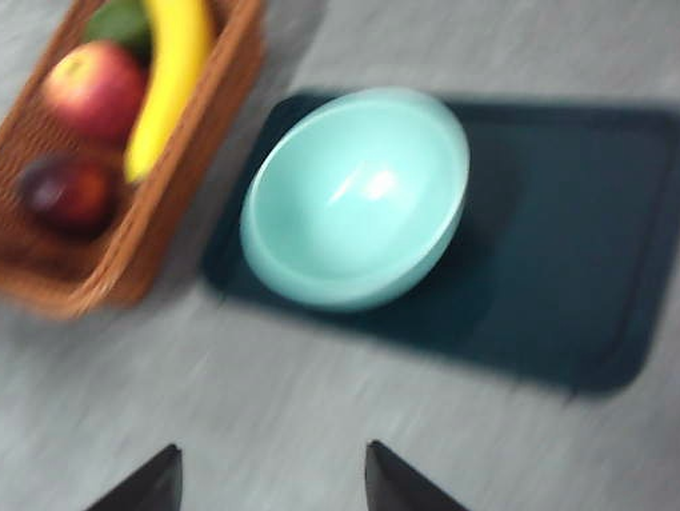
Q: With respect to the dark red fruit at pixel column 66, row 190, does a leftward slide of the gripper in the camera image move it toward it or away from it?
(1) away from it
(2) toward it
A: 2
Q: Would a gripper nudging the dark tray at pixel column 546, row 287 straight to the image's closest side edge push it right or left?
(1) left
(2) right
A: 2
